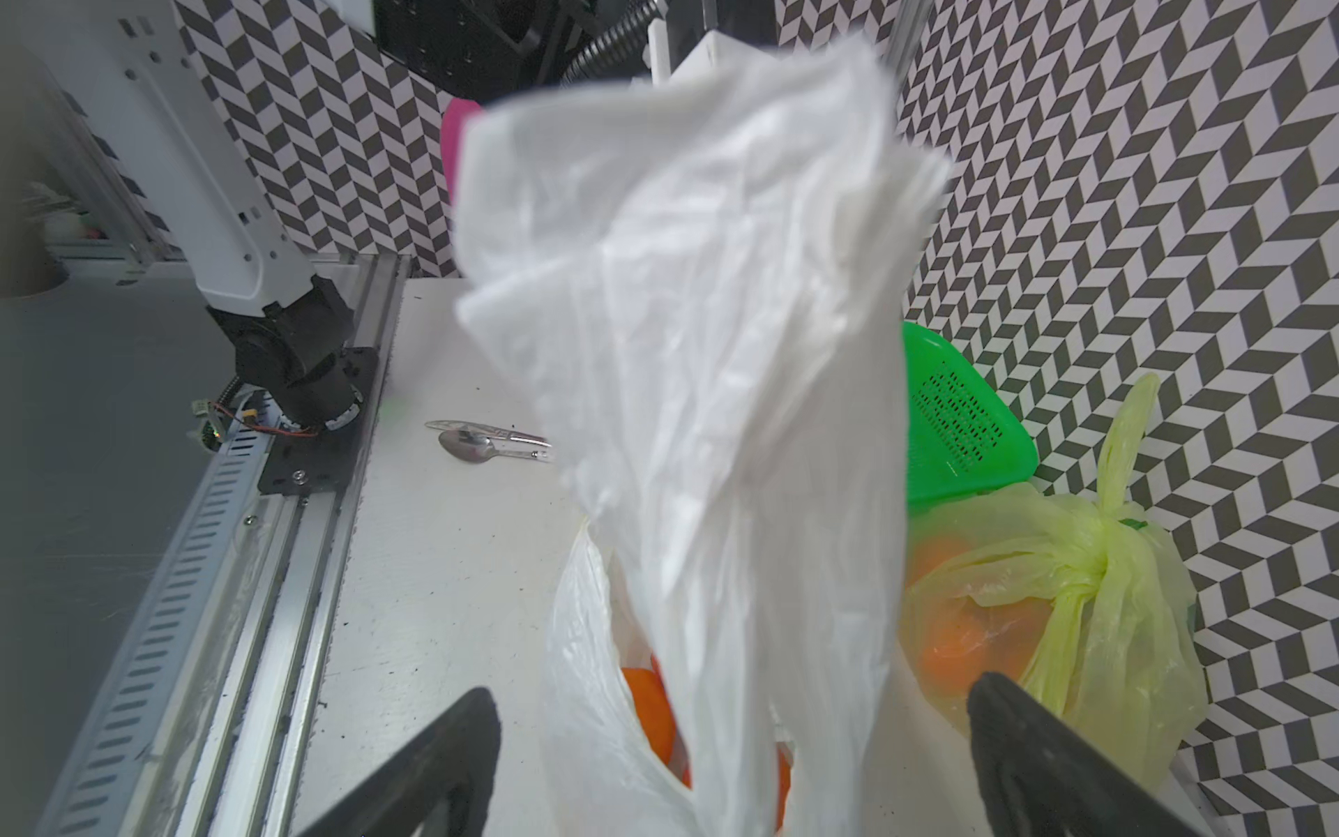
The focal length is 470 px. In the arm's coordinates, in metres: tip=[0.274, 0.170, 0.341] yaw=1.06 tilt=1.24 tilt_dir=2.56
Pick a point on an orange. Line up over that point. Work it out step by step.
Orange: at (971, 637)
Where the gripper would land: below the image
Gap right in the image ~ 0.272 m
Gap up in the image ~ 0.131 m
Image right, in the arm's axes = (cos(yaw), sin(yaw)) = (cos(1.06), sin(1.06)) = (0.489, 0.872)
Image up, in the arm's axes = (-sin(yaw), cos(yaw)) = (-0.872, 0.489)
Move = gap right * image right + gap up * image up = 0.272 * (0.489, 0.872) + 0.131 * (-0.872, 0.489) = (0.019, 0.301) m
New position = tip + move = (0.274, 0.170) + (0.019, 0.301) = (0.293, 0.471) m
Distance to move = sqrt(0.019**2 + 0.301**2) = 0.302 m
Lined up to begin with (within 0.02 m)? 0.302 >= 0.02, so no
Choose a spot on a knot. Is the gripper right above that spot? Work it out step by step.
Knot: at (1095, 569)
Where the gripper would land: below the image
Gap right in the image ~ 0.316 m
Gap up in the image ~ 0.144 m
Image right, in the arm's axes = (cos(yaw), sin(yaw)) = (cos(1.06), sin(1.06)) = (0.489, 0.872)
Image up, in the arm's axes = (-sin(yaw), cos(yaw)) = (-0.872, 0.489)
Move = gap right * image right + gap up * image up = 0.316 * (0.489, 0.872) + 0.144 * (-0.872, 0.489) = (0.029, 0.346) m
New position = tip + move = (0.274, 0.170) + (0.029, 0.346) = (0.303, 0.516) m
Distance to move = sqrt(0.029**2 + 0.346**2) = 0.347 m
Lined up (within 0.02 m)? 0.347 >= 0.02, so no
